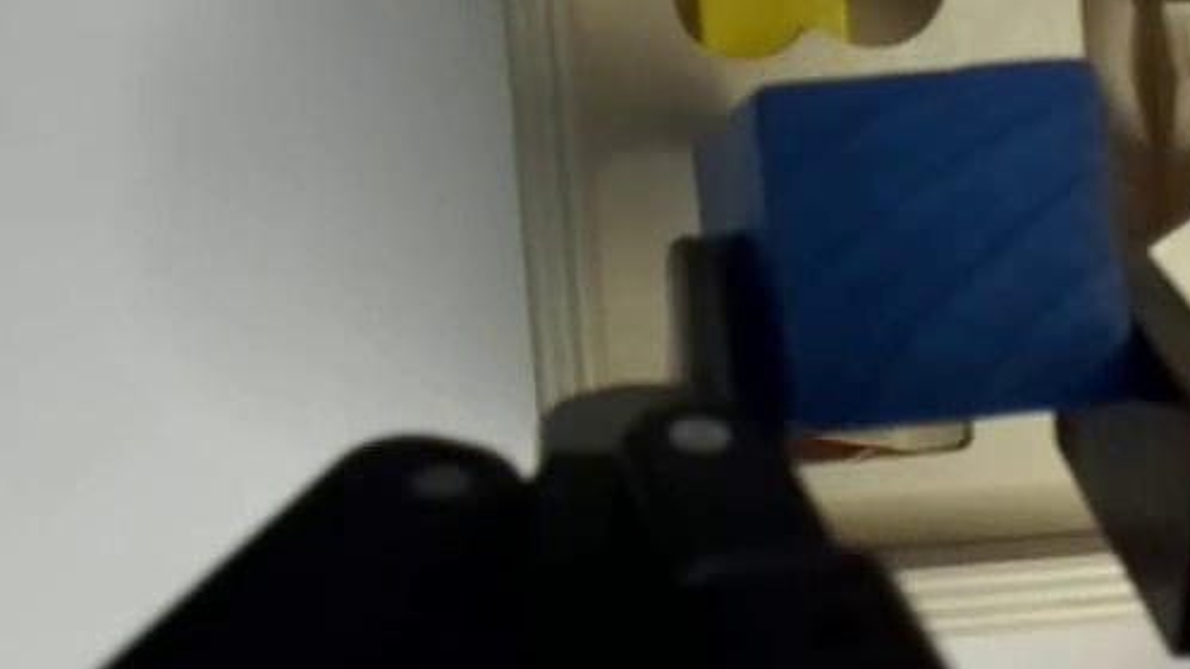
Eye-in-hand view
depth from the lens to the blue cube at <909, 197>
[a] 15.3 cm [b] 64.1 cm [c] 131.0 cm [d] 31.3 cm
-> [a]
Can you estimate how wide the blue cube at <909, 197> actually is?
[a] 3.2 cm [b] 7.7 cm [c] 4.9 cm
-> [a]
